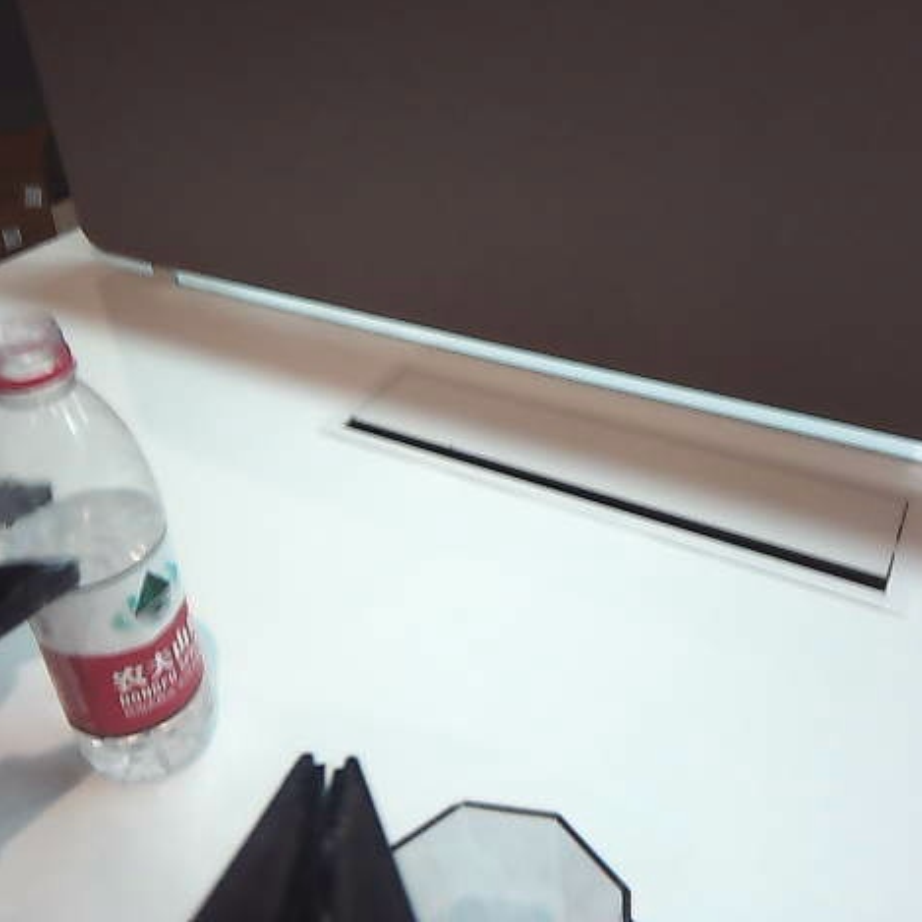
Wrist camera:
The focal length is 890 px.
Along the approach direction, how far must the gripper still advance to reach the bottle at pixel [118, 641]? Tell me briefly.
19.8cm more.
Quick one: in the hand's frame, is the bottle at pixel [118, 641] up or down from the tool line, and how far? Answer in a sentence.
Move the gripper 16.9cm down.
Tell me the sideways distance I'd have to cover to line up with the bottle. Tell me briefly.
Approximately 11.3cm to the left.
